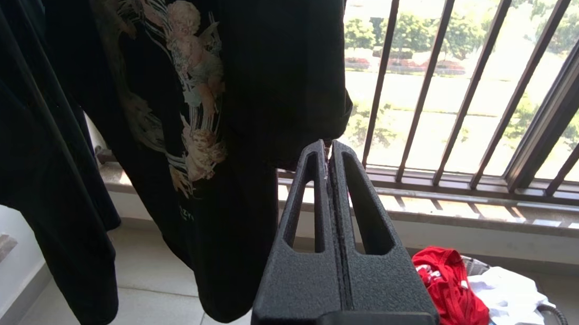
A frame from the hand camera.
<question>What depth does the camera see the spot at pixel (18, 304) at (m)?</question>
<answer>1.112</answer>
<question>camera to the spot at pixel (456, 72) longer than camera to the spot at pixel (28, 281)? Reply YES or NO.</question>
<answer>NO.</answer>
<question>As seen in the photo, which lies farther from the camera: the spot at pixel (138, 276) or the spot at pixel (479, 290)?</question>
<answer>spot at pixel (138, 276)</answer>
<question>Work out how far the spot at pixel (519, 252) is from the camera's viewpoint. Give it in m.</question>
<answer>1.179</answer>
<question>How much distance separates the camera from the spot at pixel (496, 181) (m)?</question>
<answer>1.145</answer>
<question>How far is the spot at pixel (456, 72) located from the spot at pixel (18, 304) (m)?</question>
<answer>1.520</answer>
<question>I need the actual distance from the spot at pixel (496, 181) to the spot at pixel (28, 281), not the on-screen one. Give it in m.</question>
<answer>1.617</answer>
